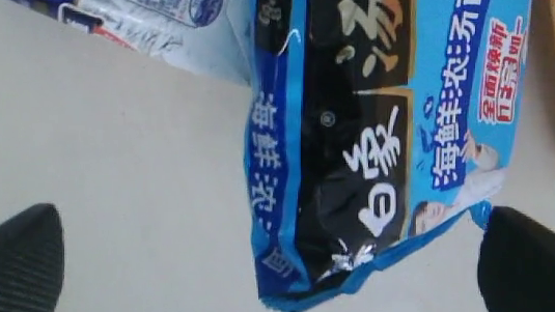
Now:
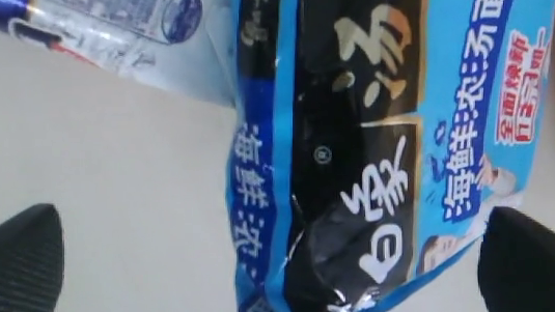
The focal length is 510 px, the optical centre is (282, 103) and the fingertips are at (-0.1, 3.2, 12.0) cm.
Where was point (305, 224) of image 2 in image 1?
[312, 179]
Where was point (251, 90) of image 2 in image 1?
[267, 63]
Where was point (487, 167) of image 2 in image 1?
[470, 142]
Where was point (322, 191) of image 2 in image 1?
[327, 150]
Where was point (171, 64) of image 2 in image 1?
[197, 46]
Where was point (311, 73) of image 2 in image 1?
[318, 46]
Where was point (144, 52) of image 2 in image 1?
[173, 34]
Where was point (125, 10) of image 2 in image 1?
out of view
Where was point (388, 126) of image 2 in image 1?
[383, 95]
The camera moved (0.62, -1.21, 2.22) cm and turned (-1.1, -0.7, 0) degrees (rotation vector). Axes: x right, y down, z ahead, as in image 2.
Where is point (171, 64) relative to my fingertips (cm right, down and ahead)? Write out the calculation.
In image 1: (197, 46)
Lens distortion: small
With the camera's turn undone = (197, 46) rotated by (1.1, 0.7, 0) degrees = (203, 36)
Parallax in x = 203 - 171 = 32 px
Pixels from centre = 203 - 282 = -79 px
Depth = (focal length * move right - pixels from centre * move ahead) / parallax = (510 * 0.62 - (-79) * 2.22) / 32 = (316.2 - (-175.38)) / 32 = 491.58 / 32 = 15.4 cm
Right of the camera = (x - centre x) * depth / focal length = (171 - 282) * 15.4 / 510 = -3.4 cm
Down from the camera = (y - centre y) * depth / focal length = (64 - 103) * 15.4 / 510 = -1.2 cm
From the fingertips = (right, down, depth) - fingertips = (-3.4, -1.2, 15.4) - (-0.1, 3.2, 12.0) = (-3.3, -4.4, 3.4) cm
If I closed now, would that point be between the fingertips? no
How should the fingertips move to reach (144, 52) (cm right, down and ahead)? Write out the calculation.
In image 1: (173, 34)
Lens distortion: small
With the camera's turn undone = (173, 34) rotated by (1.1, 0.7, 0) degrees = (179, 24)
Parallax in x = 179 - 144 = 35 px
Pixels from centre = 179 - 282 = -103 px
Depth = (focal length * move right - pixels from centre * move ahead) / parallax = (510 * 0.62 - (-103) * 2.22) / 35 = (316.2 - (-228.66)) / 35 = 544.86 / 35 = 15.6 cm
Right of the camera = (x - centre x) * depth / focal length = (144 - 282) * 15.6 / 510 = -4.2 cm
Down from the camera = (y - centre y) * depth / focal length = (52 - 103) * 15.6 / 510 = -1.6 cm
From the fingertips = (right, down, depth) - fingertips = (-4.2, -1.6, 15.6) - (-0.1, 3.2, 12.0) = (-4.1, -4.8, 3.6) cm
If I closed now, would that point be between the fingertips? no
